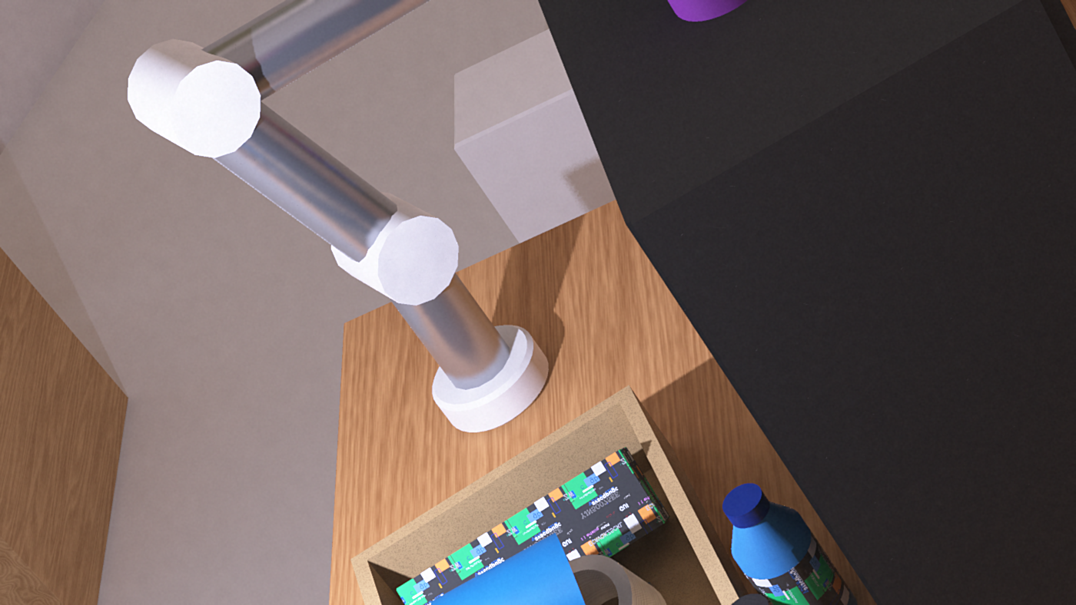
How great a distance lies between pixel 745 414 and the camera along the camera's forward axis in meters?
2.13

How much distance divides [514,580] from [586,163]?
5.001 ft

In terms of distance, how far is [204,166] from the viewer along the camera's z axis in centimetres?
435.4

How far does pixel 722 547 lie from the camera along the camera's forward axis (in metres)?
2.01

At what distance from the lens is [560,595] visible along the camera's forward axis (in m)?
1.89

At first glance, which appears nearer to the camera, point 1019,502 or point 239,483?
point 1019,502

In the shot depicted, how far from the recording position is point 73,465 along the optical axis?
370.8cm

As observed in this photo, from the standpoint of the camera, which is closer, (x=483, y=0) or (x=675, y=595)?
(x=675, y=595)

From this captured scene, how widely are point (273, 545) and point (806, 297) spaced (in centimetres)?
199.6

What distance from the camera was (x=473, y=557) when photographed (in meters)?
2.03

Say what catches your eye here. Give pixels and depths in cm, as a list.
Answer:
- bottle (781,552): 185.4 cm

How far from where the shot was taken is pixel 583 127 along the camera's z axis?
10.964 ft

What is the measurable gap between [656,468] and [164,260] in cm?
228.8

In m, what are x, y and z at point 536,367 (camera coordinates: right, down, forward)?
(-0.001, 0.055, 2.284)

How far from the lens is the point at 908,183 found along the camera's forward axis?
157.4 centimetres

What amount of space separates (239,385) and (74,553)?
1.204 feet

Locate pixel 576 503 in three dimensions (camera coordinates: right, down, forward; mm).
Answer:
(29, 151, 2022)

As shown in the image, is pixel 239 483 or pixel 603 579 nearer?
pixel 603 579
